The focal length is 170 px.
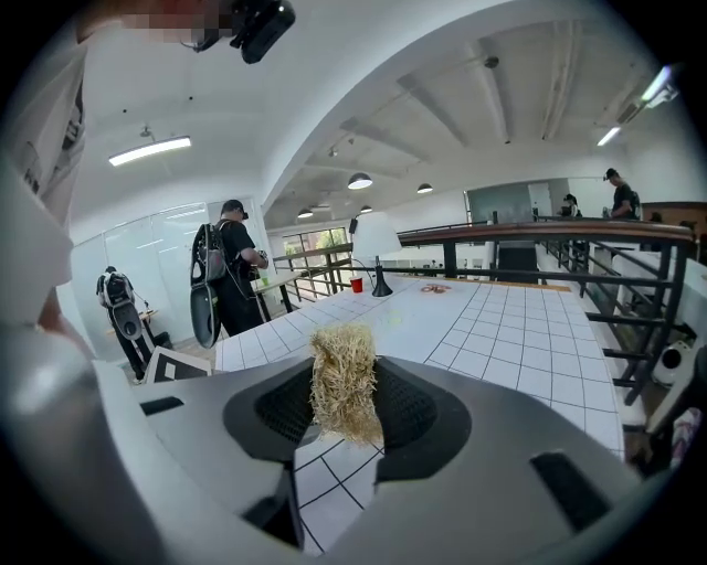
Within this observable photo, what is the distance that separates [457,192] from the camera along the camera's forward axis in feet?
13.418

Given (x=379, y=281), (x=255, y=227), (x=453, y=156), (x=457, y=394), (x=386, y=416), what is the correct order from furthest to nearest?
(x=453, y=156) → (x=255, y=227) → (x=379, y=281) → (x=386, y=416) → (x=457, y=394)

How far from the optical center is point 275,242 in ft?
15.888

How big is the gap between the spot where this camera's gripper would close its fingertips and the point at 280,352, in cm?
42.6

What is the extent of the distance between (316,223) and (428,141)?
3967 millimetres

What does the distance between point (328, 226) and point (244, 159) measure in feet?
10.836

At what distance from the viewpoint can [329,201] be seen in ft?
16.907

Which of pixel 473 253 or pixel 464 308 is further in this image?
pixel 473 253

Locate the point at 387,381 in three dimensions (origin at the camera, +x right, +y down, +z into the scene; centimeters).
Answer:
(2.1, 6.1, 8.6)

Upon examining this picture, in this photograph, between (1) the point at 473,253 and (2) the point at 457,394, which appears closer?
(2) the point at 457,394

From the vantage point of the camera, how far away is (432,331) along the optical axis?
0.409 metres

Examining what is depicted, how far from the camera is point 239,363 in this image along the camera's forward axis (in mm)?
401

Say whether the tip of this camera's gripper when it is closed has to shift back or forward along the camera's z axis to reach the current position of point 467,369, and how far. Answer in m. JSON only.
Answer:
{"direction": "forward", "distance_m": 0.155}

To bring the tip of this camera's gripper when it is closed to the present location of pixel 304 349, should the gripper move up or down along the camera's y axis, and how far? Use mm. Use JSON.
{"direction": "down", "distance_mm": 154}

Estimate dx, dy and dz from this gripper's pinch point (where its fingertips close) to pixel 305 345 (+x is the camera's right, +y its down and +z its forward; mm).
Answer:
(-127, 149, 353)

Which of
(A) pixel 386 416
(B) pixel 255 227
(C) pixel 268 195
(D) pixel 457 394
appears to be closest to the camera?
(D) pixel 457 394

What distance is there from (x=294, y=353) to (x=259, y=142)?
3.560 m

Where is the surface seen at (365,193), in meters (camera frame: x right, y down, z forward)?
(0.484, -2.869, 5.338)

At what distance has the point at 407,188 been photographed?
16.543 ft

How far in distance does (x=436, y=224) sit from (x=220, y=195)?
5.741 metres

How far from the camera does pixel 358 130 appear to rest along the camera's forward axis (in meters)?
2.650

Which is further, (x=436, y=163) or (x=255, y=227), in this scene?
(x=436, y=163)

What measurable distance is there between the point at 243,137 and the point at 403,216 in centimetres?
511.9

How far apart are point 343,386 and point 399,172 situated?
5.995 meters

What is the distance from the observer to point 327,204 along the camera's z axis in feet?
16.907

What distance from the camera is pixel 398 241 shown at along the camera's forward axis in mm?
656

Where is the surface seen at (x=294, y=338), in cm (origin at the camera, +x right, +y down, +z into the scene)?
(-18.5, 20.0, 51.1)
